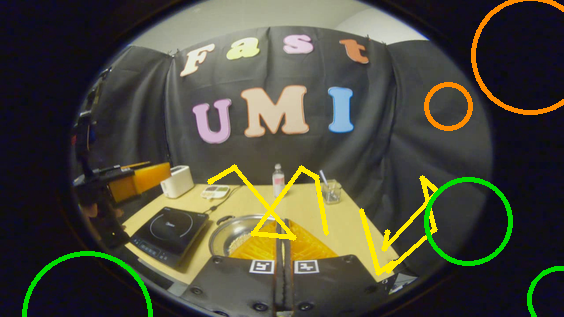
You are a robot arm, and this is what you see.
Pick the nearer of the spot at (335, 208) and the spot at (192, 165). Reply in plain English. The spot at (335, 208), I think.
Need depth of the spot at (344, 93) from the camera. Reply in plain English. Depth: 27.8 inches.
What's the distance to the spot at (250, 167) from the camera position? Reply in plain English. About 33.7 inches.
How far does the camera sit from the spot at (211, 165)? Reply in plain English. Around 33.3 inches.
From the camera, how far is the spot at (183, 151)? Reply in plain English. Its depth is about 32.0 inches.
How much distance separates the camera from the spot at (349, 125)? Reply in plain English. 30.3 inches, roughly.
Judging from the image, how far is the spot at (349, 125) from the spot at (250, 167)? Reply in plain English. approx 26.3 inches
